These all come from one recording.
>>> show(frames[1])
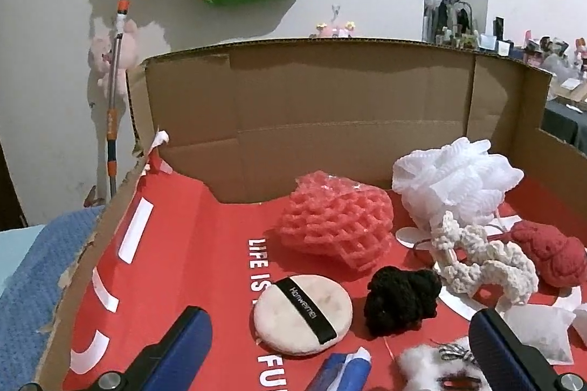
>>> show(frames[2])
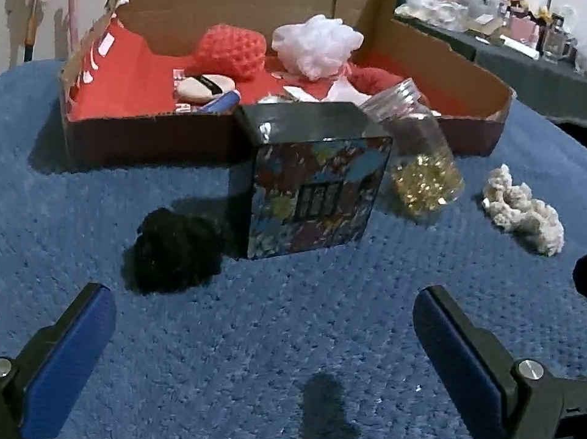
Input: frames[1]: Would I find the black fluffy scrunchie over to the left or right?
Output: Right
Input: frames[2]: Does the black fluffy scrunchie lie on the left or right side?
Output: Left
